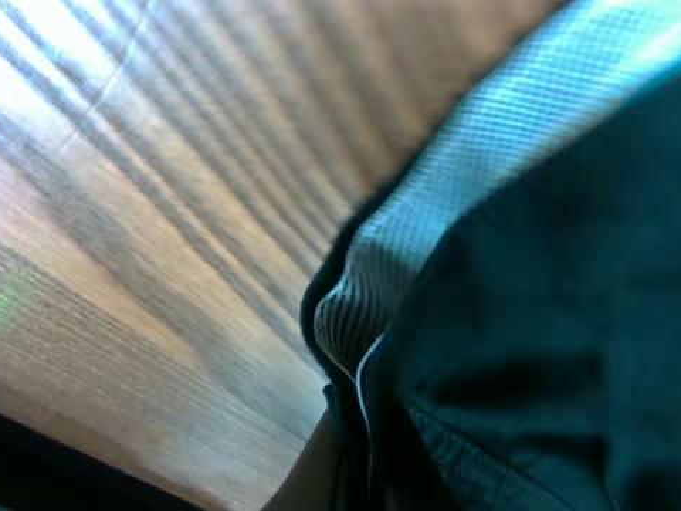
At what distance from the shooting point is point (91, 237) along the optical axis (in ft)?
0.40

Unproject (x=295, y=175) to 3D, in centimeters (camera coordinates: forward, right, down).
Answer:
(10.7, -1.0, -1.8)

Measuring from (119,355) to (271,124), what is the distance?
98 mm

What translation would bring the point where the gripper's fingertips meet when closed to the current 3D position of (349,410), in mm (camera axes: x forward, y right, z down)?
(-10, -4, -5)

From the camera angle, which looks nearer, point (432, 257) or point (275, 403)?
point (432, 257)

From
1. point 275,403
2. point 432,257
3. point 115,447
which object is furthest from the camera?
point 115,447

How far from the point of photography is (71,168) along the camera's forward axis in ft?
0.36

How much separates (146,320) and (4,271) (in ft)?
0.13

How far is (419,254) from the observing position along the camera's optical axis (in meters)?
0.12

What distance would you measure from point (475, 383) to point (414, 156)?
0.258ft

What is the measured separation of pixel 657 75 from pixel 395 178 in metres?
0.06

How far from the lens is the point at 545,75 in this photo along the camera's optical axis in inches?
3.44

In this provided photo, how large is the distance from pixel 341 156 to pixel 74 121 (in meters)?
0.06

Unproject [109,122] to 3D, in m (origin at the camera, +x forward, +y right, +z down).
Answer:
(0.102, -0.049, -0.029)

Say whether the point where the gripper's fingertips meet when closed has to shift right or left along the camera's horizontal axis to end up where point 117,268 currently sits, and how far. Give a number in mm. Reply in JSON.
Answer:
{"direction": "left", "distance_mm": 66}

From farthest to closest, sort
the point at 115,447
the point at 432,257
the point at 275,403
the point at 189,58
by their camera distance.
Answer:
the point at 115,447, the point at 275,403, the point at 432,257, the point at 189,58

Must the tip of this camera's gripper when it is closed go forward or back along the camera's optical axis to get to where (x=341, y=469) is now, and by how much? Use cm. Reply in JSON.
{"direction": "back", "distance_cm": 2.9}

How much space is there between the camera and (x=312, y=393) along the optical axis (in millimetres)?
160

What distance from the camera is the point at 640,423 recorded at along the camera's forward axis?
0.514ft

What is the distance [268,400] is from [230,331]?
3.7cm

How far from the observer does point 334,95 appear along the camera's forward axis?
0.10 metres

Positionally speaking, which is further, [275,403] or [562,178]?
[275,403]

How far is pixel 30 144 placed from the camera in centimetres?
10.7

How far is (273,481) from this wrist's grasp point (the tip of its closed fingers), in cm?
13.0

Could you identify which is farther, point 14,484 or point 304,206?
point 14,484

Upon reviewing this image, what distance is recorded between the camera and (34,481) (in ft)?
0.59

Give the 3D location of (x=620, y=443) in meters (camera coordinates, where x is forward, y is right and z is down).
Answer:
(0.166, 0.106, 0.071)
